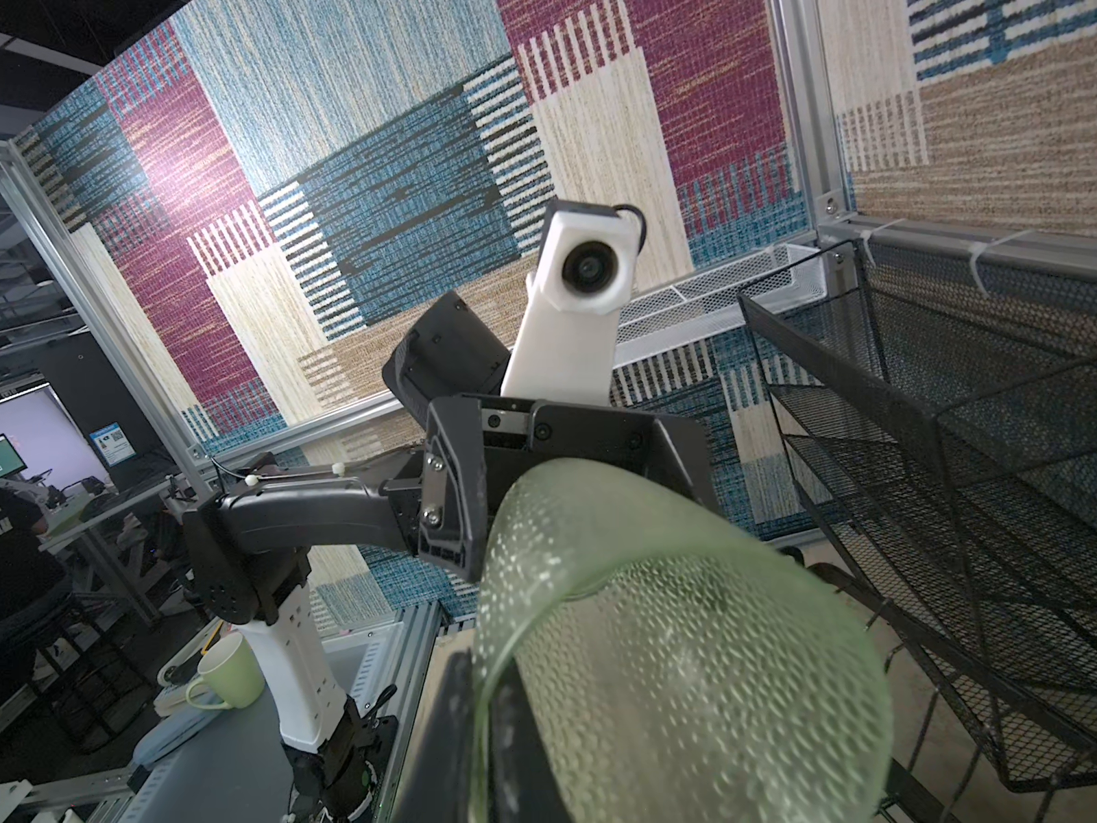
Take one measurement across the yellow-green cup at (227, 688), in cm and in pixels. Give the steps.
Physical span ≈ 11.0 cm
Edge pixels: (205, 654), (240, 708)
Span in pixels = √((240 − 205)² + (708 − 654)²) = 64 px
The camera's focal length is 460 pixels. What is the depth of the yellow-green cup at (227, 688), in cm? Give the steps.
Depth = focal length × physical span ÷ span in pixels = 460 × 11.0 ÷ 64 = 79.1 cm
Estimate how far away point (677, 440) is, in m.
0.183
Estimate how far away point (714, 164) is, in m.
0.579
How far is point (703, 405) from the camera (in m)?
0.691
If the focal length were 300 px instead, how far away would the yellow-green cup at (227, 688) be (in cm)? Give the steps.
Depth = focal length × physical span ÷ span in pixels = 300 × 11.0 ÷ 64 = 51.6 cm
